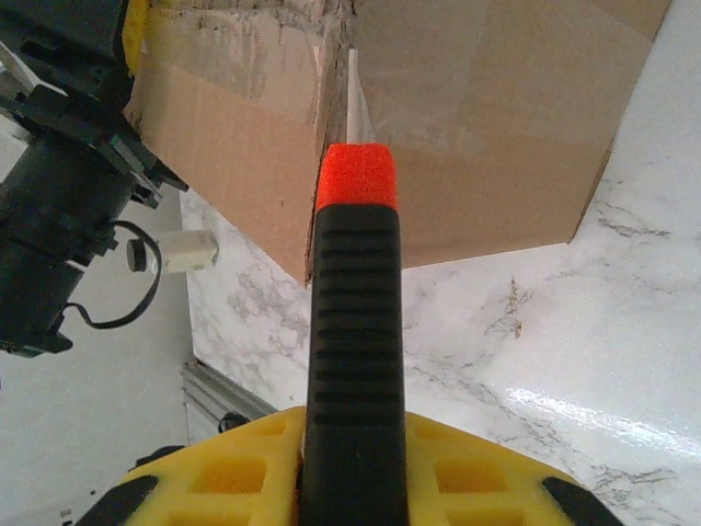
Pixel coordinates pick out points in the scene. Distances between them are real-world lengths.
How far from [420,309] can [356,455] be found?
0.25 m

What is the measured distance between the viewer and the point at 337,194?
0.07 metres

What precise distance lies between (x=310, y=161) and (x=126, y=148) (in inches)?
6.51

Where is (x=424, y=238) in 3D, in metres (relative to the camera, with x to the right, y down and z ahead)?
(0.025, -0.009, 0.143)

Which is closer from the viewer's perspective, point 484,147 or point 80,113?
point 484,147

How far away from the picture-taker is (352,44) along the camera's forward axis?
0.10 metres

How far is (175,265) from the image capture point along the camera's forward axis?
21.99 inches

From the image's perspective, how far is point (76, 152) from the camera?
0.750 feet

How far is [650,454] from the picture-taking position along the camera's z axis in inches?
7.98

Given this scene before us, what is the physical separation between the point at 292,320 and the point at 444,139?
1.138 feet

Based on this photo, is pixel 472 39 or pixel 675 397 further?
pixel 675 397

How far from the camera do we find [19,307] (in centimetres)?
21.8

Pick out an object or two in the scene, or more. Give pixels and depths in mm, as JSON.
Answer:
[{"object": "orange-tipped black box cutter", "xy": [353, 318], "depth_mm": 66}, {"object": "brown cardboard box", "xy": [482, 122], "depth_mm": 138}]

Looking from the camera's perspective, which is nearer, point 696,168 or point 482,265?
point 696,168

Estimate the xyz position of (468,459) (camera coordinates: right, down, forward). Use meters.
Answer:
(0.020, 0.032, 0.071)

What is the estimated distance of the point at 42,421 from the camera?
644 millimetres

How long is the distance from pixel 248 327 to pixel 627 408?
0.42m

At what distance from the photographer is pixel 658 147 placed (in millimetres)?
187
